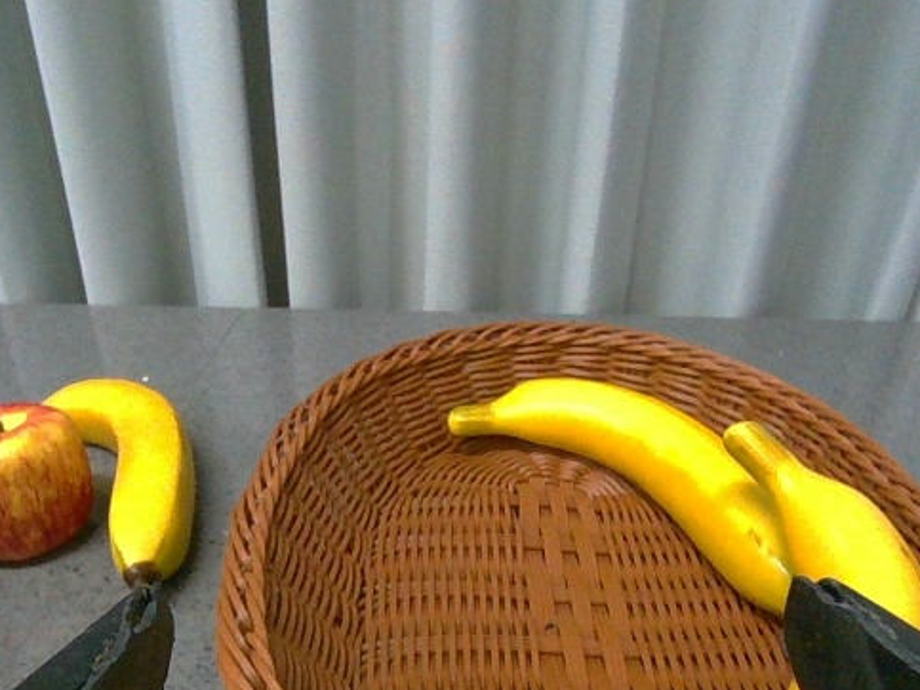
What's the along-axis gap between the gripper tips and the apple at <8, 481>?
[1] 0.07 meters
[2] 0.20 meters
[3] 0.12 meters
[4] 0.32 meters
2

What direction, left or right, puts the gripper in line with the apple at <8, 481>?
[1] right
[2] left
2

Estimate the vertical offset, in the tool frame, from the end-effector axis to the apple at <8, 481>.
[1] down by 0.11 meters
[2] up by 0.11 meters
1

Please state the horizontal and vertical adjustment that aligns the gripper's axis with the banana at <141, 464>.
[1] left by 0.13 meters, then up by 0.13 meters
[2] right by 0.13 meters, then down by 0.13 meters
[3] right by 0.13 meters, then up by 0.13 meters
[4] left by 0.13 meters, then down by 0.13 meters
4

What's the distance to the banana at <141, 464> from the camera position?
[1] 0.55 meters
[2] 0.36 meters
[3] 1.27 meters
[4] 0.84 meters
2

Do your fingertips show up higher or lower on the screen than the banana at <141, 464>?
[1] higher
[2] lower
2

